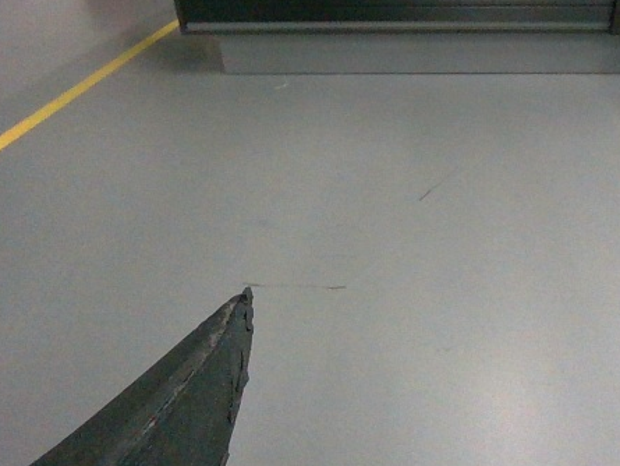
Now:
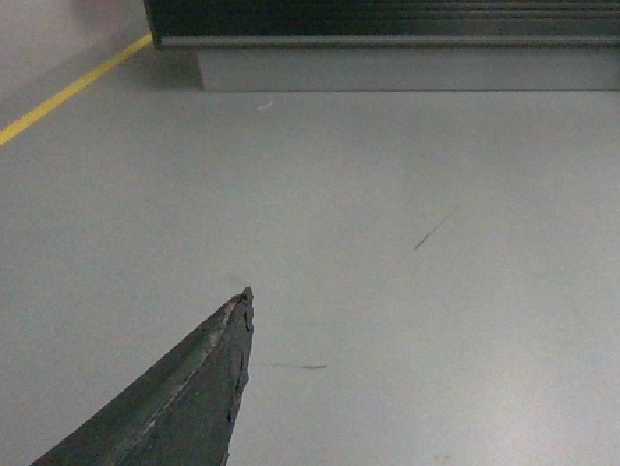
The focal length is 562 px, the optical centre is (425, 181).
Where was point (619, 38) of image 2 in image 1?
[604, 24]
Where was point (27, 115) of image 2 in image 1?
[62, 94]
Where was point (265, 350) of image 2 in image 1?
[293, 278]
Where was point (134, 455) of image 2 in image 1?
on the gripper
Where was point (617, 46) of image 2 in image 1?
[602, 32]
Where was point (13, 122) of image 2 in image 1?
[50, 100]
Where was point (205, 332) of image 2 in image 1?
on the gripper
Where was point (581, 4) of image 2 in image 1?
out of view
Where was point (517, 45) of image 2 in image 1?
[512, 30]
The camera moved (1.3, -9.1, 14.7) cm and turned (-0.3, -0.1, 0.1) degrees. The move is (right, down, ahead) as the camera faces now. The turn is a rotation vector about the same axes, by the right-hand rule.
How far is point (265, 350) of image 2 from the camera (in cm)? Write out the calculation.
In image 1: (293, 278)
Lens distortion: small
Corrected for the turn = (293, 278) rotated by (0.3, 0.1, -0.1) degrees = (294, 275)
Disparity in y = 275 - 350 = -75 px
Pixels from centre = 275 - 181 = 94 px
Depth = (focal length · move down - pixels from centre · move ahead) / disparity = (562 · (-9.1) - 94 · 14.7) / (-75) = (-5114.2 - 1381.8) / (-75) = -6496 / (-75) = 86.6 cm
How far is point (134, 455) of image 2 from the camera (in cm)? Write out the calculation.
In image 1: it moves with the camera, so can't triangulate
Estimated depth ≈ 6.6 cm
